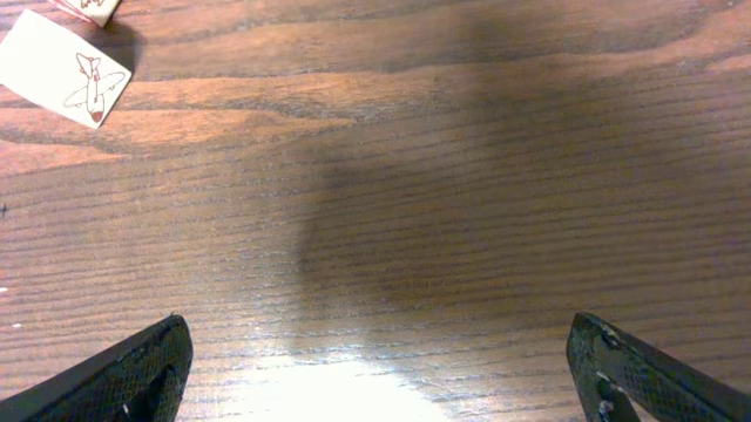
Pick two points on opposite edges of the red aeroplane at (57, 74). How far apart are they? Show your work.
Actual size ≈ 3.0 cm
Opposite edges: (40, 104), (79, 38)
Apparent size = √((79 − 40)² + (104 − 38)²) = 77 px
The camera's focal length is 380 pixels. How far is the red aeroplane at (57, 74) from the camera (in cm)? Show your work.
Distance from the camera = focal length × actual size / apparent size = 380 × 3.0 / 77 = 14.8 cm
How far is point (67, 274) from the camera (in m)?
0.161
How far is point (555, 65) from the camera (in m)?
0.152
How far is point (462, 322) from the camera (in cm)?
14.1
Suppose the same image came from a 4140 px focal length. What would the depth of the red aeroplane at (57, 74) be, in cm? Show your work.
Distance from the camera = focal length × actual size / apparent size = 4140 × 3.0 / 77 = 161.3 cm
